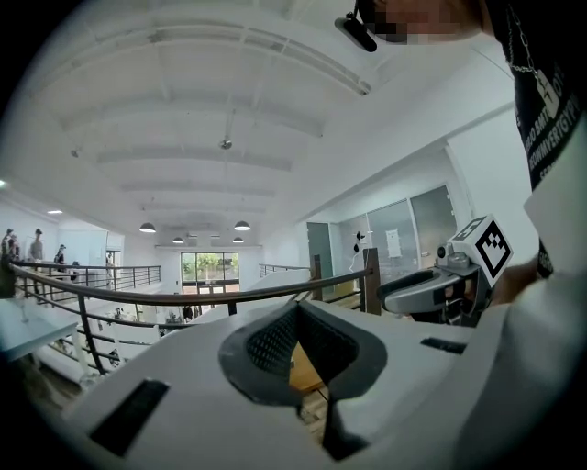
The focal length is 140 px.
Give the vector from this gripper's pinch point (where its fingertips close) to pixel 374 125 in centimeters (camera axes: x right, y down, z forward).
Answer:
(108.3, -156.5, 136.5)

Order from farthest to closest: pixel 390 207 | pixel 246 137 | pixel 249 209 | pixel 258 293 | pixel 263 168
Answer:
pixel 249 209 → pixel 263 168 → pixel 390 207 → pixel 246 137 → pixel 258 293

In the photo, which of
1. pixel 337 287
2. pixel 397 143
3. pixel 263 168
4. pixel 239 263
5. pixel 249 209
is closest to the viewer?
pixel 397 143

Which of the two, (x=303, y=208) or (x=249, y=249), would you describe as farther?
(x=249, y=249)

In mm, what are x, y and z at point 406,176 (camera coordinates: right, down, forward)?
(2788, -1451, 2797)

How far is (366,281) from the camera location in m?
1.638

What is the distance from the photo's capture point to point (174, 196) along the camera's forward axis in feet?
13.469

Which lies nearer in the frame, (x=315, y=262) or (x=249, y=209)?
(x=315, y=262)

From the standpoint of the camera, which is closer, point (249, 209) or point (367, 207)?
point (367, 207)

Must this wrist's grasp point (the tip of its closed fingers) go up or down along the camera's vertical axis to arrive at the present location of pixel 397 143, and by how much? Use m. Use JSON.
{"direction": "up", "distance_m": 1.123}

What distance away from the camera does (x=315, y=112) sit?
2080 millimetres

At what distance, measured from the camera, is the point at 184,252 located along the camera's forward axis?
5.942 meters

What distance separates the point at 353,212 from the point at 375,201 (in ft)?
2.912

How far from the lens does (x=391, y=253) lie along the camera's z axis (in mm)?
3286

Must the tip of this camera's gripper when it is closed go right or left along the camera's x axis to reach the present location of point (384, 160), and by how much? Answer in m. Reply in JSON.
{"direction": "right", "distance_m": 1.096}

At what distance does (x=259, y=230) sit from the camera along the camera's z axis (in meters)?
7.279

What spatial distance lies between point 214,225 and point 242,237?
159.4cm

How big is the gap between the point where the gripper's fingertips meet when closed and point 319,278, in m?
3.000

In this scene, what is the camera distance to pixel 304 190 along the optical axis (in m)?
3.248

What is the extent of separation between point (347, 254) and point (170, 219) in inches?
310.88

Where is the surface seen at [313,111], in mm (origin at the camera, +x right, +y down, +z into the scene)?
(322, -2273, 2064)

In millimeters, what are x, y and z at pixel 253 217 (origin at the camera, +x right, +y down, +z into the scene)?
(-2102, -862, 6734)

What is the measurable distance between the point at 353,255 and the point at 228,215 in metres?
5.645

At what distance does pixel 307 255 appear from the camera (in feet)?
13.994

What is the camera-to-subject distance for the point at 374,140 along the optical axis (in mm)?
1521

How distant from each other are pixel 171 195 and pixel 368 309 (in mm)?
6457

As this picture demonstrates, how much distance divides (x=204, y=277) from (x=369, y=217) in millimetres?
7712
